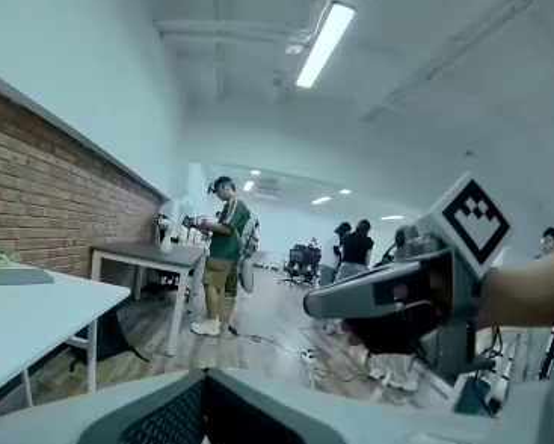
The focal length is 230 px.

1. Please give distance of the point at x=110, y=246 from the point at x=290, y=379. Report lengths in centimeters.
About 185 cm, straight-line.
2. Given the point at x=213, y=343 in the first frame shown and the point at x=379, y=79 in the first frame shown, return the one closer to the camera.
The point at x=213, y=343 in the first frame shown is closer to the camera.
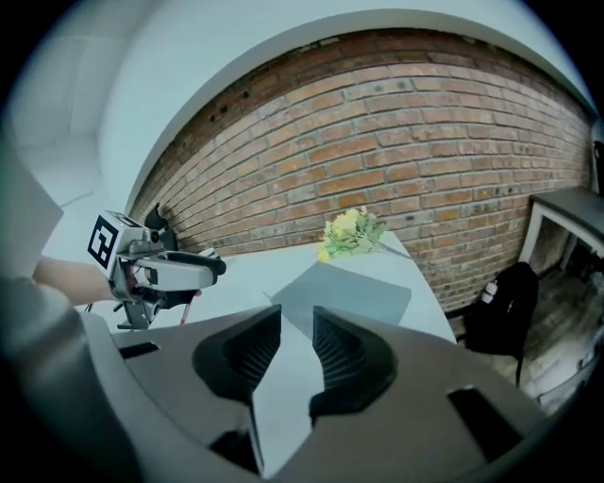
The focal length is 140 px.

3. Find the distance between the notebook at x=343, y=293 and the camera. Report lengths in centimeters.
Approximately 25 cm.
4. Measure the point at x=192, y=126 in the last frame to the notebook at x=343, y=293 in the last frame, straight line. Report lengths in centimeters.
Estimated: 94 cm.
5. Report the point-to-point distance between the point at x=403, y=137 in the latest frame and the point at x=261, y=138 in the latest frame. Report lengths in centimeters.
~50 cm
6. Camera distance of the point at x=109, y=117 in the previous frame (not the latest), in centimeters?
The camera is 118 cm from the point at x=109, y=117 in the previous frame (not the latest).
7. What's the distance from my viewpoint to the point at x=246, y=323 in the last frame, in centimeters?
Somewhere near 7 cm.
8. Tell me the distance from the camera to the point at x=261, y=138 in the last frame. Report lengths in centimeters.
Depth: 47 cm.
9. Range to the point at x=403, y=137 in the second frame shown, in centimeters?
The depth is 34 cm.
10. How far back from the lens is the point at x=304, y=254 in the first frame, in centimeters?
Approximately 546 cm.
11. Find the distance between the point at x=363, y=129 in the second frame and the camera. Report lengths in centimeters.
The point at x=363, y=129 in the second frame sits about 37 cm away.
